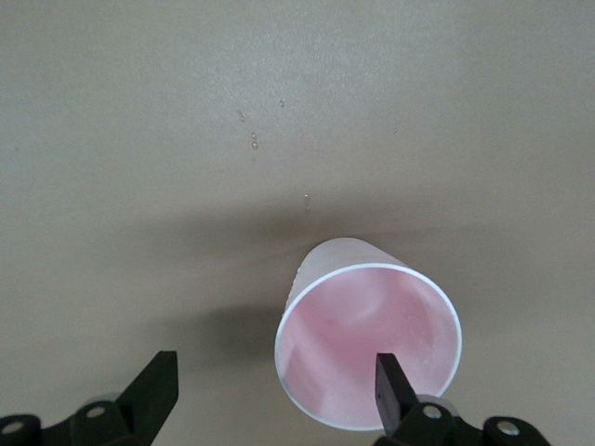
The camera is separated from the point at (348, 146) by 8.2 inches.
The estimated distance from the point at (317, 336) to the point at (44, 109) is 7.8 inches.
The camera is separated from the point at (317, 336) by 8.0 inches.
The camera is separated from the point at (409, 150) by 8.2 inches.
